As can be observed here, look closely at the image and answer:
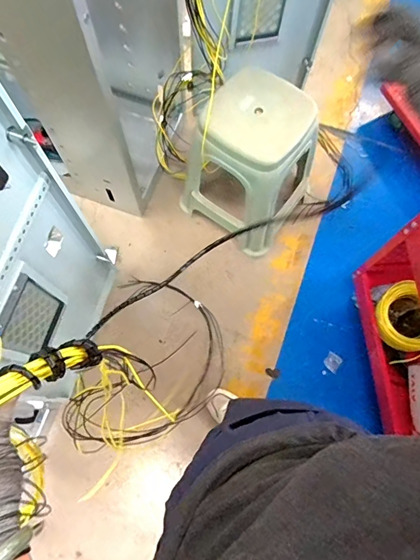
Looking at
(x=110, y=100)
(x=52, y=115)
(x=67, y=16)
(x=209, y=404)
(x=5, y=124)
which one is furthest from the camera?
(x=209, y=404)

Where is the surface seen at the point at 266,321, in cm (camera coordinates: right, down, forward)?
(21.1, 15.5, 146.3)

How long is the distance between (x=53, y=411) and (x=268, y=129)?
43.20 inches

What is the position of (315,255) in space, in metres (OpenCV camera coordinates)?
(0.422, -0.100, 1.571)

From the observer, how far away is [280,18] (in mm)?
1365

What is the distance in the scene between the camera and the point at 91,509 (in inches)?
48.63

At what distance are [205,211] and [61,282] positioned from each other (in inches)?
25.18

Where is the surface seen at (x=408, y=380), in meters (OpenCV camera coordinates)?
(0.638, 0.323, 1.262)

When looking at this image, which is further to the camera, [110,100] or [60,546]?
[60,546]

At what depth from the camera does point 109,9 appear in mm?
1354

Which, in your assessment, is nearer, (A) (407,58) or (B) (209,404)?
(A) (407,58)

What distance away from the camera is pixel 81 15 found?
2.500ft

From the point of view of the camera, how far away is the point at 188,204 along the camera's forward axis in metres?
1.535

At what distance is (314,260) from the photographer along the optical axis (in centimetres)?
156.6

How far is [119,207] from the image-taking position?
1562mm

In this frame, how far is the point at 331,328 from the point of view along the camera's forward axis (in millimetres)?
1455

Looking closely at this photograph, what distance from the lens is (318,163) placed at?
1682 millimetres

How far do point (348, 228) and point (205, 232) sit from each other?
587 millimetres

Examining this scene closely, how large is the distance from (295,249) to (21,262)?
1.046 m

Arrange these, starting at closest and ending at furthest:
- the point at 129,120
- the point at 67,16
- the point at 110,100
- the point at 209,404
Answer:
the point at 67,16
the point at 110,100
the point at 209,404
the point at 129,120

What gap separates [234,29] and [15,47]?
0.752m

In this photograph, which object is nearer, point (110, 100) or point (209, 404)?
point (110, 100)

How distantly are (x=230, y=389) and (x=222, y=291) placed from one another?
14.31 inches
